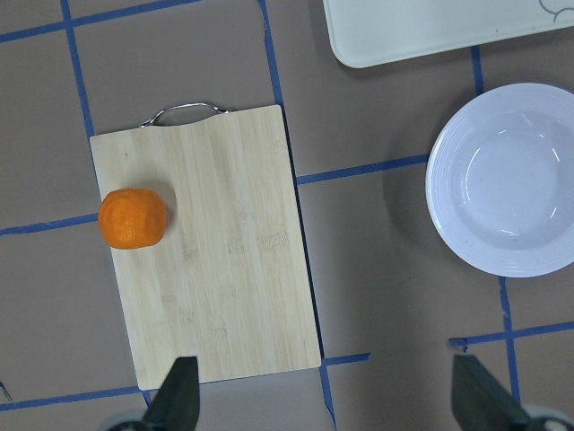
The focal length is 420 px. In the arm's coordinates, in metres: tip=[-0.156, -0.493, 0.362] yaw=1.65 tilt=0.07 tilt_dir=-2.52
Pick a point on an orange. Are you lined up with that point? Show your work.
Orange: at (132, 220)
Going straight down, the gripper lands at: (312, 246)
Gap right in the image ≈ -0.194 m
Gap up in the image ≈ 0.043 m
Image right, in the arm's axes = (cos(yaw), sin(yaw)) = (cos(1.65), sin(1.65)) = (-0.079, 0.997)
Image up, in the arm's axes = (-sin(yaw), cos(yaw)) = (-0.997, -0.079)
Move = gap right * image right + gap up * image up = -0.194 * (-0.079, 0.997) + 0.043 * (-0.997, -0.079) = (-0.028, -0.197) m
Target = tip + move = (-0.156, -0.493) + (-0.028, -0.197) = (-0.184, -0.690) m
Distance to move = sqrt((-0.028)^2 + (-0.197)^2) = 0.199 m
Lined up (within 0.02 m)? 0.199 >= 0.02, so no
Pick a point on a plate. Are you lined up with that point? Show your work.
Plate: at (500, 168)
Going straight down, the gripper lands at: (312, 246)
Gap right in the image ≈ 0.229 m
Gap up in the image ≈ 0.092 m
Image right, in the arm's axes = (cos(yaw), sin(yaw)) = (cos(1.65), sin(1.65)) = (-0.079, 0.997)
Image up, in the arm's axes = (-sin(yaw), cos(yaw)) = (-0.997, -0.079)
Move = gap right * image right + gap up * image up = 0.229 * (-0.079, 0.997) + 0.092 * (-0.997, -0.079) = (-0.110, 0.221) m
Target = tip + move = (-0.156, -0.493) + (-0.110, 0.221) = (-0.266, -0.272) m
Distance to move = sqrt((-0.110)^2 + 0.221^2) = 0.247 m
Lined up (within 0.02 m)? 0.247 >= 0.02, so no
